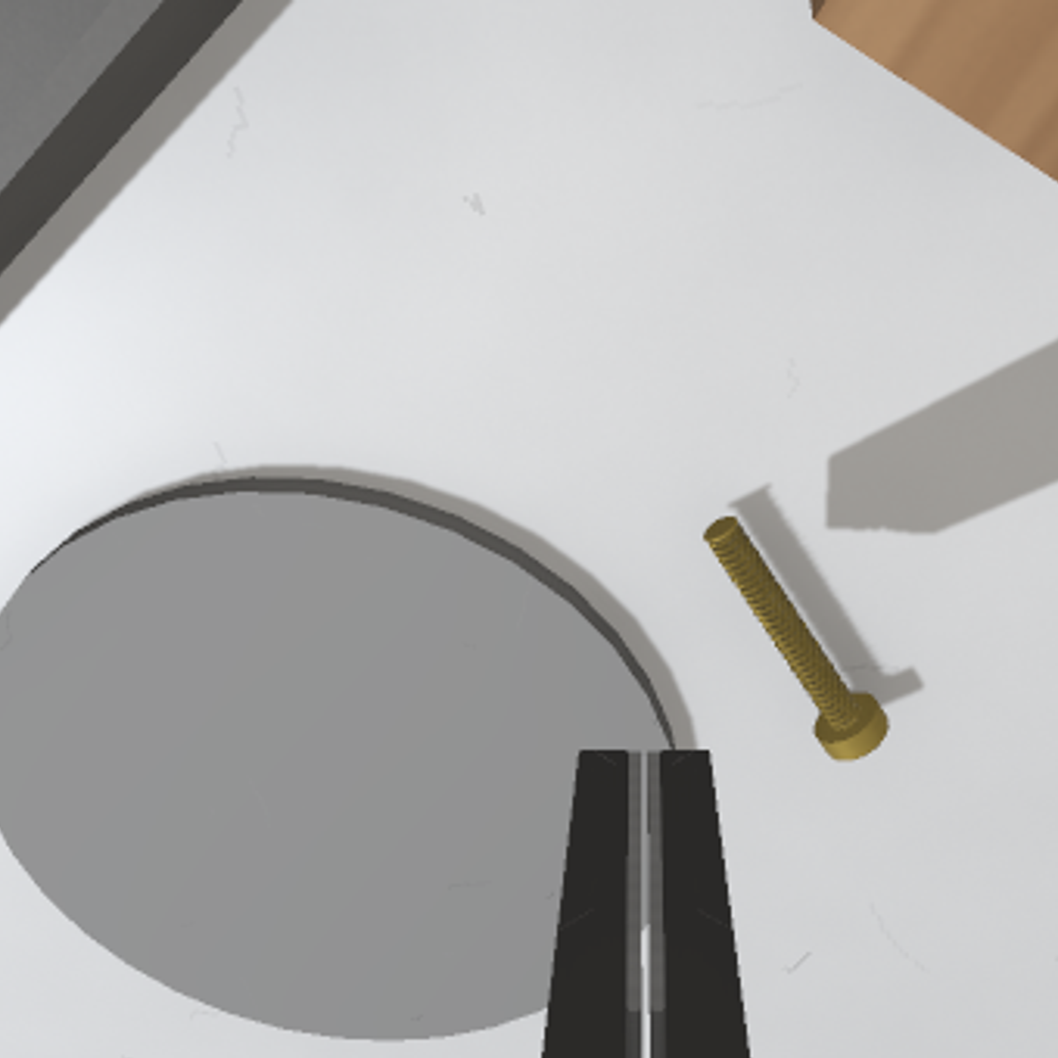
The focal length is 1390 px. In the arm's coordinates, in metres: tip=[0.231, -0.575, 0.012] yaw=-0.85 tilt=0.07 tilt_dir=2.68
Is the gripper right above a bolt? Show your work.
Bolt: pixel (801, 648)
Going straight down, the gripper lands at: (662, 600)
Error right in the picture ≈ 0.018 m
Error up in the picture ≈ -0.002 m
Picture right, in the arm's axes = (cos(yaw), sin(yaw)) = (cos(-0.85), sin(-0.85)) = (0.660, -0.751)
Picture up, in the arm's axes = (-sin(yaw), cos(yaw)) = (0.751, 0.660)
Move = error right × picture right + error up × picture up = 0.018 × (0.660, -0.751) + (-0.002) × (0.751, 0.660) = (0.010, -0.015) m
New position = tip + move = (0.231, -0.575) + (0.010, -0.015) = (0.241, -0.590) m
Length of the move = √(0.010² + (-0.015)²) = 0.018 m
Lined up (within 0.02 m)? 0.018 < 0.02, so yes
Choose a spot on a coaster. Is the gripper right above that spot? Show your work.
Coaster: pixel (306, 751)
Going straight down, the gripper lands at: (662, 600)
Error right in the picture ≈ -0.051 m
Error up in the picture ≈ -0.025 m
Picture right, in the arm's axes = (cos(yaw), sin(yaw)) = (cos(-0.85), sin(-0.85)) = (0.660, -0.751)
Picture up, in the arm's axes = (-sin(yaw), cos(yaw)) = (0.751, 0.660)
Move = error right × picture right + error up × picture up = -0.051 × (0.660, -0.751) + (-0.025) × (0.751, 0.660) = (-0.052, 0.022) m
New position = tip + move = (0.231, -0.575) + (-0.052, 0.022) = (0.179, -0.553) m
Length of the move = √((-0.052)² + 0.022²) = 0.056 m
Lined up (within 0.02 m)? 0.056 ≥ 0.02, so no
